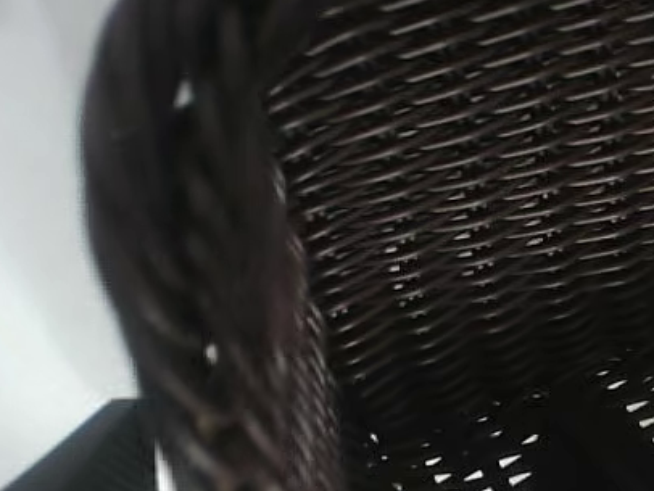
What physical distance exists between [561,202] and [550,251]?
1.5cm

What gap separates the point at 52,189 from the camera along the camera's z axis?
19.1 cm

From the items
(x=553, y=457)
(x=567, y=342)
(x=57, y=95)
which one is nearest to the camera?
(x=553, y=457)

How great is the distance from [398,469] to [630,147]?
0.362 feet

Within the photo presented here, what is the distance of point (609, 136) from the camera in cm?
22.1

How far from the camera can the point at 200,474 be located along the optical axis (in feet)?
0.353

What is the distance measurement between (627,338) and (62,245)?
6.44 inches

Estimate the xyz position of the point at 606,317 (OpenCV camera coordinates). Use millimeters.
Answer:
(82, 21, 243)

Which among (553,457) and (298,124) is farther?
(298,124)

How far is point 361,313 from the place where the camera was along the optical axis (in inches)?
8.70

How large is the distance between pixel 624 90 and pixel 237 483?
0.157 meters

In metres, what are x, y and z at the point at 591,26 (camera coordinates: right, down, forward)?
(0.066, -0.055, 0.208)

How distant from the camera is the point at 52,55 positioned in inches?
7.11

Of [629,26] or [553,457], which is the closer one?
[553,457]

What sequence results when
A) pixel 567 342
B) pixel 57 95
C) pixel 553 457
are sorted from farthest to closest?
pixel 567 342 > pixel 57 95 > pixel 553 457

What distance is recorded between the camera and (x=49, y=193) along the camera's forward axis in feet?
0.627

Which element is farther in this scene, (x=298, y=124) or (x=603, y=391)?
(x=603, y=391)

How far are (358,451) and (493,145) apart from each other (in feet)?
0.299

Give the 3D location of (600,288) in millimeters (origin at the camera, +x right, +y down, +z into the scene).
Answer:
(79, 13, 239)

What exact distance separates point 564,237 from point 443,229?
0.122 feet

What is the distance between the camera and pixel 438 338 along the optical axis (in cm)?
23.1

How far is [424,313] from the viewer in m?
0.226

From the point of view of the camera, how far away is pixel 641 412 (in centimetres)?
24.4
